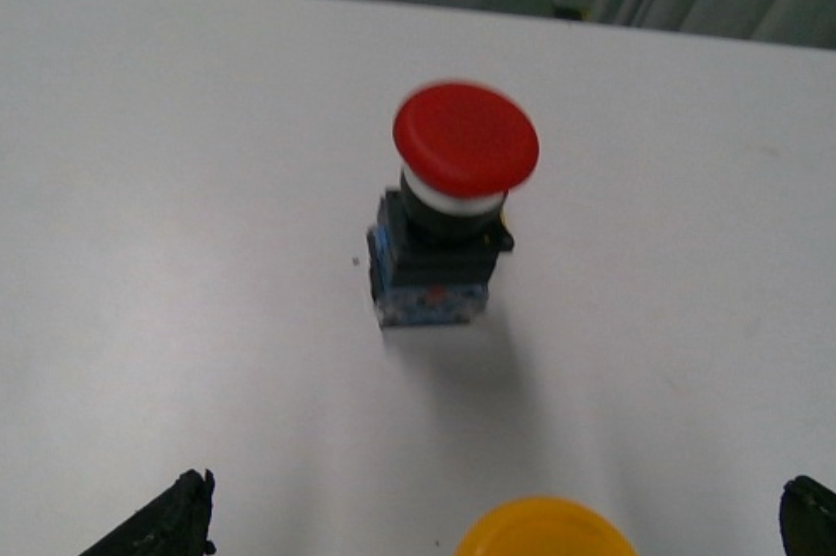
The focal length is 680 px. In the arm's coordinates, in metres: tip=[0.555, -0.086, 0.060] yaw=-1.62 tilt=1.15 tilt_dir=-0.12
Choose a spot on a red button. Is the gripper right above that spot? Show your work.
Red button: at (452, 207)
Going straight down, the gripper lands at: (445, 554)
Gap right in the picture ≈ 0.002 m
Gap up in the picture ≈ 0.089 m
Picture right, in the arm's axes = (cos(yaw), sin(yaw)) = (cos(-1.62), sin(-1.62)) = (-0.049, -0.999)
Picture up, in the arm's axes = (-sin(yaw), cos(yaw)) = (0.999, -0.049)
Move = gap right × picture right + gap up × picture up = 0.002 × (-0.049, -0.999) + 0.089 × (0.999, -0.049) = (0.089, -0.006) m
New position = tip + move = (0.555, -0.086) + (0.089, -0.006) = (0.644, -0.092) m
Length of the move = √(0.089² + (-0.006)²) = 0.089 m
Lined up (within 0.02 m)? 0.089 ≥ 0.02, so no
